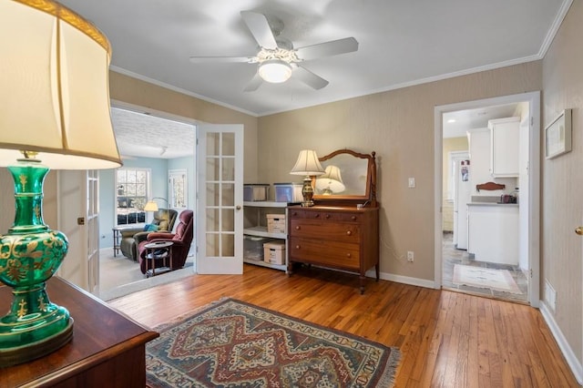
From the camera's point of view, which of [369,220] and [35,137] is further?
[369,220]

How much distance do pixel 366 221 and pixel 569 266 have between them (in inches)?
62.4

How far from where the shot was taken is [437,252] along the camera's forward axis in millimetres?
2984

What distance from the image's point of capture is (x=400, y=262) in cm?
322

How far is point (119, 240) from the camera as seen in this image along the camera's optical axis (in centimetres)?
668

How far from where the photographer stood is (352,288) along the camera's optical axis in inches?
120

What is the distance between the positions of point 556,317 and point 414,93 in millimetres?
2465

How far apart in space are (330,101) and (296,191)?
1367 mm

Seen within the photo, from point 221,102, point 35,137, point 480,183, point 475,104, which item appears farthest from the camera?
point 480,183

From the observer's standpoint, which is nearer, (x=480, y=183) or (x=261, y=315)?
(x=261, y=315)

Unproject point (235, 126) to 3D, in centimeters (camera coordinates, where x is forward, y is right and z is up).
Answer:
(357, -76, 92)

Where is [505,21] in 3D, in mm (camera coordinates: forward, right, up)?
(2008, 1624, 1312)

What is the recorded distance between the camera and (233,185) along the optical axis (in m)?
3.64

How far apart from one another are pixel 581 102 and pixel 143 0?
290 centimetres

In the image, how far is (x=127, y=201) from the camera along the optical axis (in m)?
7.51

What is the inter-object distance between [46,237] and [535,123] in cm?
354

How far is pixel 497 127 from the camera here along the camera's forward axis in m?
4.26

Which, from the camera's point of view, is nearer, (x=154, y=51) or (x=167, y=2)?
(x=167, y=2)

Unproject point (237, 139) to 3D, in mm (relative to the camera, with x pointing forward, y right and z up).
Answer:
(3600, -739, 739)

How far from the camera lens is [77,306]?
2.61ft

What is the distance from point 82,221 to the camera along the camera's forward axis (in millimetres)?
2490

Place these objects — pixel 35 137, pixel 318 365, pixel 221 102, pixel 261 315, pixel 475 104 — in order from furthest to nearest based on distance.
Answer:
pixel 221 102, pixel 475 104, pixel 261 315, pixel 318 365, pixel 35 137

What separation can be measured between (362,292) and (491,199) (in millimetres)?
3339
